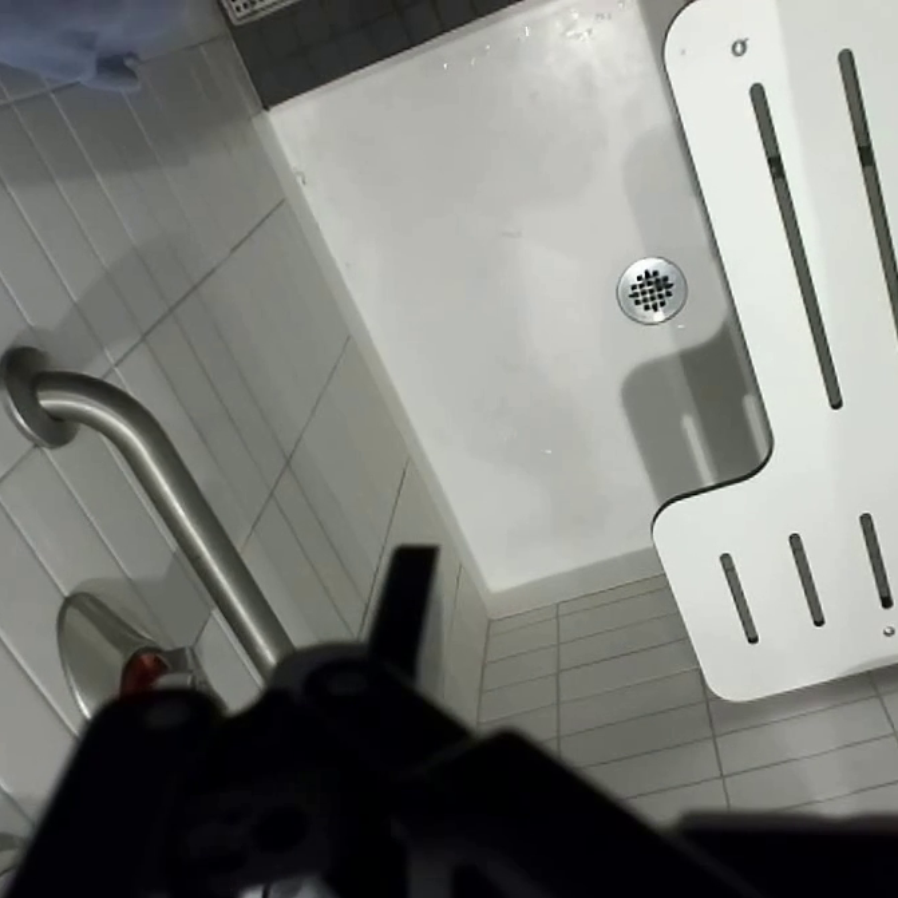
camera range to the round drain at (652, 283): 161.6 cm.
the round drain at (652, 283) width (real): 11.0 cm.
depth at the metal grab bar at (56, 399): 74.7 cm.
